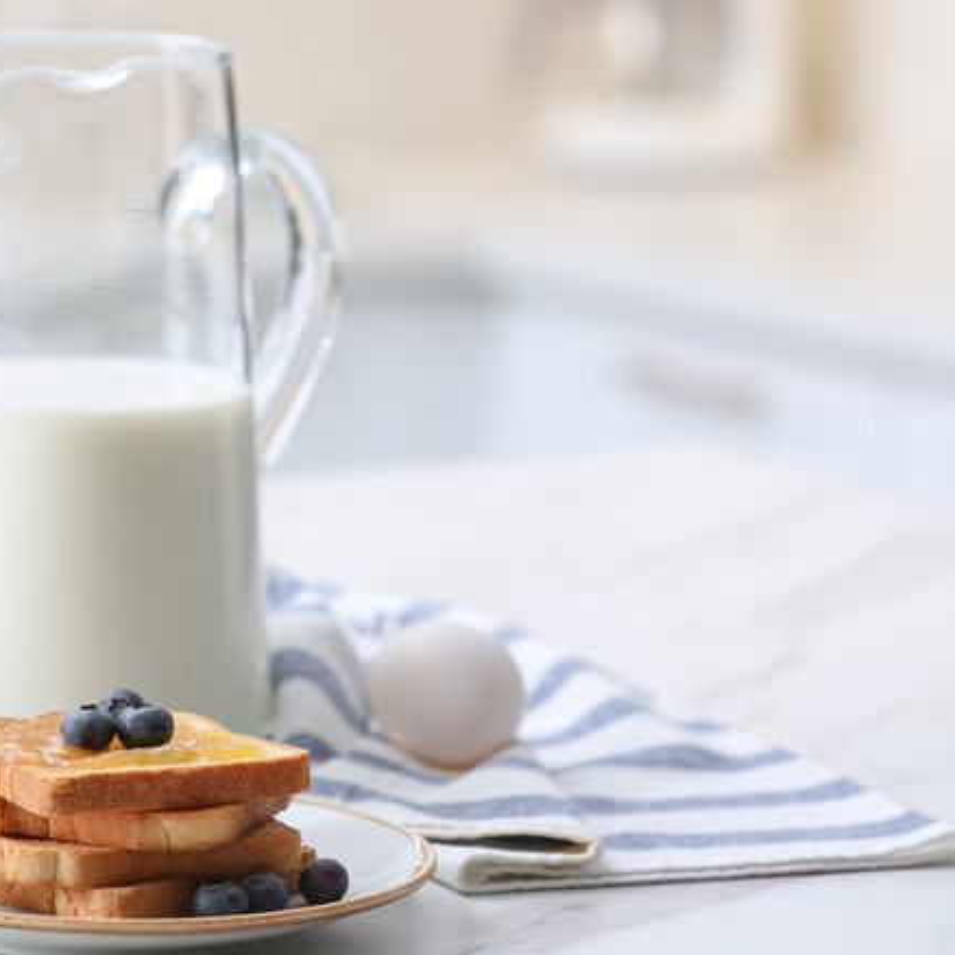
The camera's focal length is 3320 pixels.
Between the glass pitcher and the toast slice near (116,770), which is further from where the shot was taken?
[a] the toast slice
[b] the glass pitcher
b
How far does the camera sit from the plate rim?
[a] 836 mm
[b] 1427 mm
a
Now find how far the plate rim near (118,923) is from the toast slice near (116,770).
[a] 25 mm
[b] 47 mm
b
